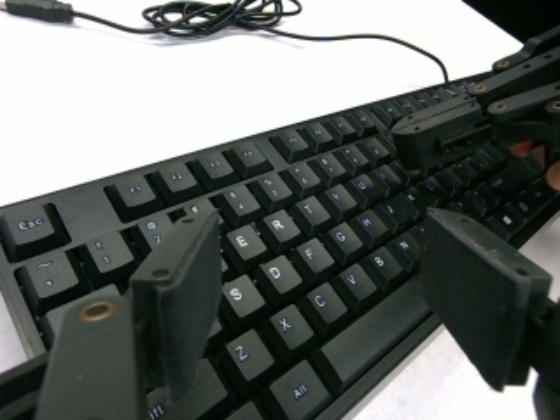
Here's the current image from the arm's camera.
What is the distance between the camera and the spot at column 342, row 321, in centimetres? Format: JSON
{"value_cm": 15.2}
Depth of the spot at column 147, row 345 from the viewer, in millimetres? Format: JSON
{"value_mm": 68}
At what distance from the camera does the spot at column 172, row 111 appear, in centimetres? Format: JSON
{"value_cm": 22.3}
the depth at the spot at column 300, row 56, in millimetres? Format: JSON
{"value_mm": 302}
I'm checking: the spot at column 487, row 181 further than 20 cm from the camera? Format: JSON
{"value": true}
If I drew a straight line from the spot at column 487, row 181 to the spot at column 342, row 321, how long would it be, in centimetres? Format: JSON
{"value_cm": 15.1}
